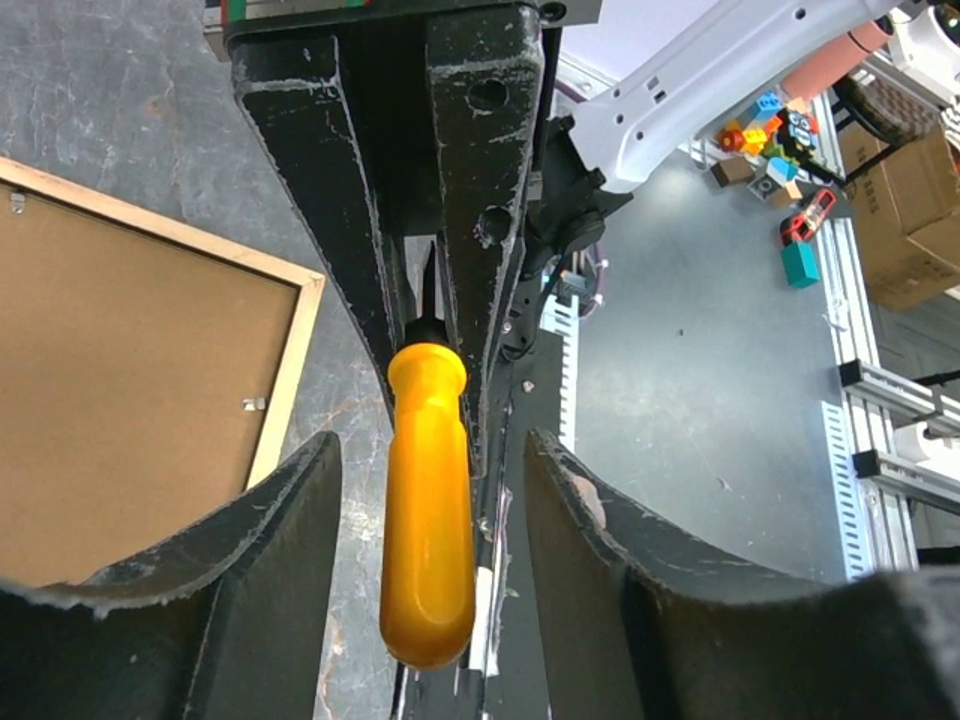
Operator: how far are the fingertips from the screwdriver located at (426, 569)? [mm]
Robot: 42
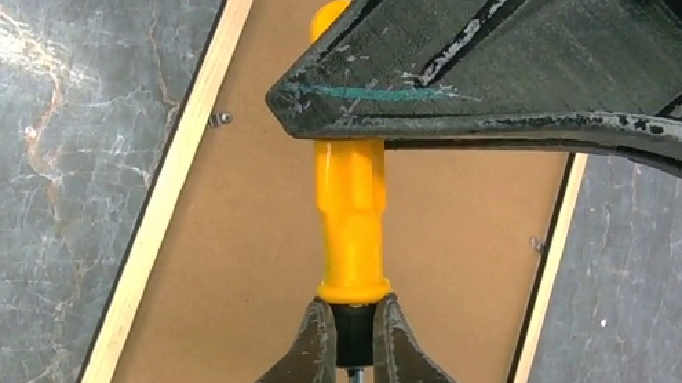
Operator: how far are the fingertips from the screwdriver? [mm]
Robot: 38
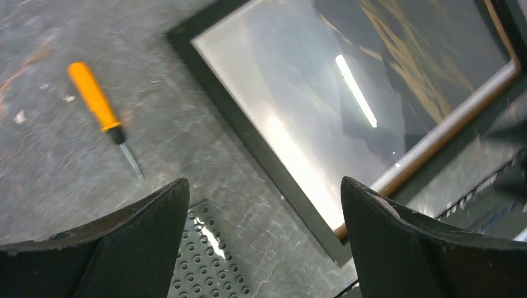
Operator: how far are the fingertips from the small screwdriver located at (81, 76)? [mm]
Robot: 235
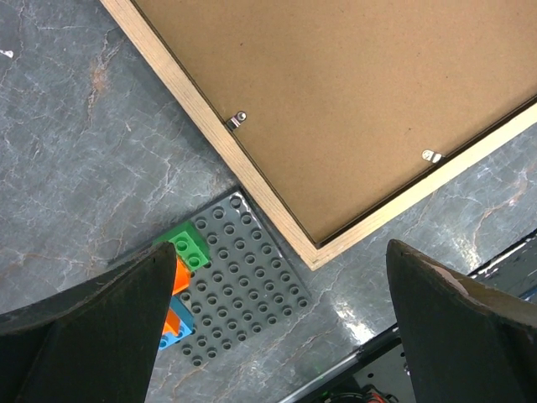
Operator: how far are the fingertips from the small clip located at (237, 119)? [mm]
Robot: 142
